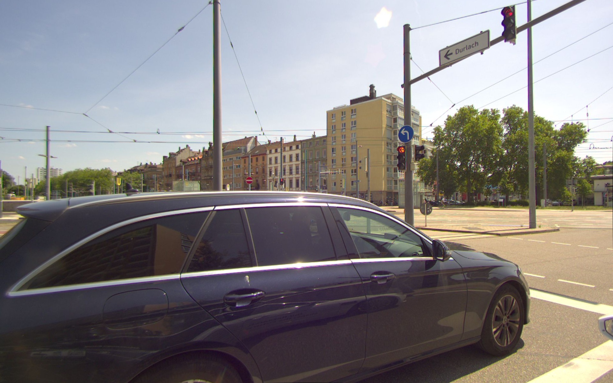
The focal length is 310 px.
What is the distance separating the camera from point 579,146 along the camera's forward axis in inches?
1004

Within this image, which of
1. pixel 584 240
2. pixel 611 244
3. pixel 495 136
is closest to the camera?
pixel 611 244

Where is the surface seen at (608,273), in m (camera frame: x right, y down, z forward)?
(5.91, 1.50, 6.19)

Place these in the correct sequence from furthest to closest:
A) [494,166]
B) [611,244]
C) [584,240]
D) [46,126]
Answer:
[494,166], [46,126], [584,240], [611,244]

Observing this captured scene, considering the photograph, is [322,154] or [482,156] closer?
[482,156]

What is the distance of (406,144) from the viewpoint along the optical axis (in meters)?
74.5

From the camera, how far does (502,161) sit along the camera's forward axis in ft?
207

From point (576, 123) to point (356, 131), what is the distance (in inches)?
1813

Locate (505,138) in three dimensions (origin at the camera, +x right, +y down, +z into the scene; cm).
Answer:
(3841, -1030, 6143)

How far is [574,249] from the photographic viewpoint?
8758mm

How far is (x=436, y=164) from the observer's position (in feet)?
216

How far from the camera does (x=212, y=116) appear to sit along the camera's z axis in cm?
908

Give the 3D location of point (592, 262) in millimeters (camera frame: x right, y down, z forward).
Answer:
(6493, 1503, 7187)

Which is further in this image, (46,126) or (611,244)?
(46,126)

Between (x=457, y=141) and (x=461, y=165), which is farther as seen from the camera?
(x=461, y=165)

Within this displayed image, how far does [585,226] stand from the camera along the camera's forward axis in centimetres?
1497

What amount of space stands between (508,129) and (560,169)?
12512mm

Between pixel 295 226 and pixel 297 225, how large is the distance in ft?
0.21

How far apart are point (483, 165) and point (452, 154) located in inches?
493

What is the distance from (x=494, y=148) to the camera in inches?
2391

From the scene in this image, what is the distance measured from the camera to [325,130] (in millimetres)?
78700

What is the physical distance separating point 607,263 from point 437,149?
208ft

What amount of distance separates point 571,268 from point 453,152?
64020 millimetres
